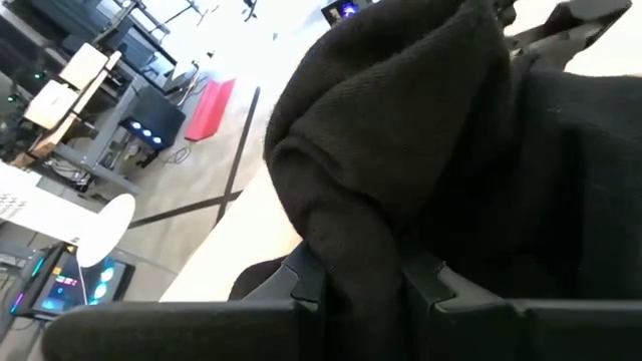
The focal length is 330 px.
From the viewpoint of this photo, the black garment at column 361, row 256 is 0.077 m away.
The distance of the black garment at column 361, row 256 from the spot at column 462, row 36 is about 0.059 m.
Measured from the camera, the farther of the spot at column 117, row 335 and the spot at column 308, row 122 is the spot at column 308, row 122.
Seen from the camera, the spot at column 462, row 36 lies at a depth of 0.079 m.
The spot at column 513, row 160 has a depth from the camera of 0.109 m.
